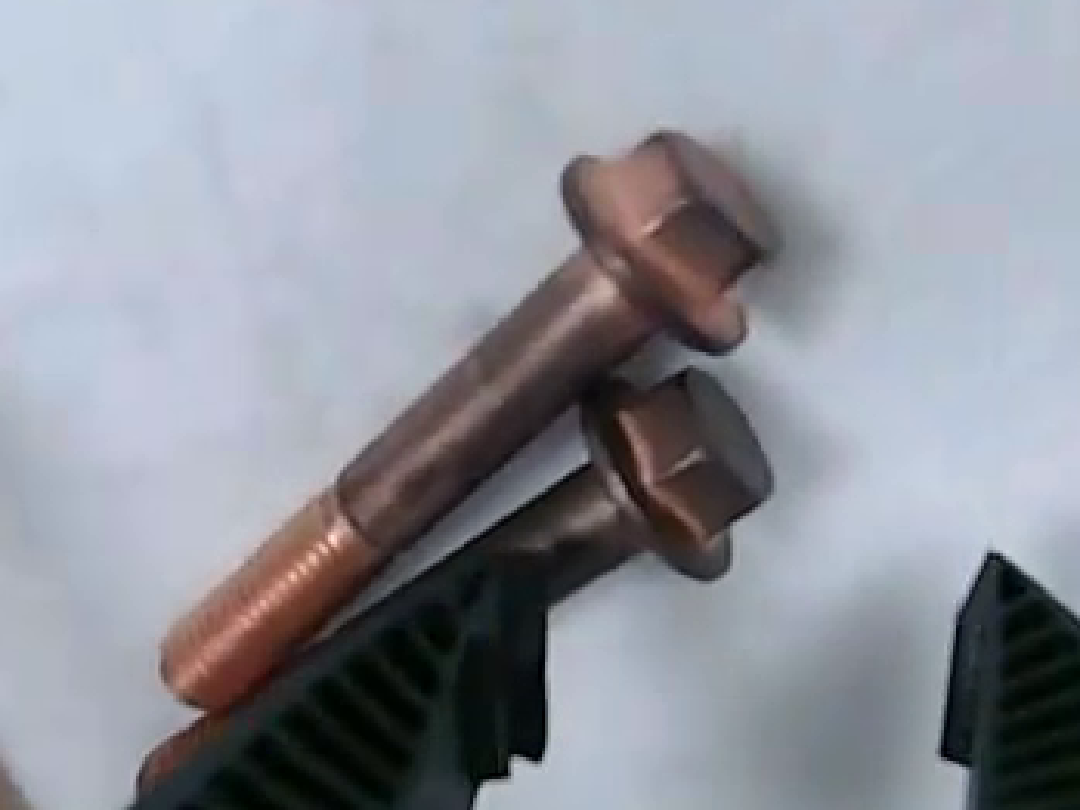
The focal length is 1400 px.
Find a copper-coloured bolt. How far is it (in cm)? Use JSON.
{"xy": [679, 471], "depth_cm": 12.0}
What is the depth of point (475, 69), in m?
0.118
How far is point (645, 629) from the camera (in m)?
0.143
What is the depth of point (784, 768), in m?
0.151
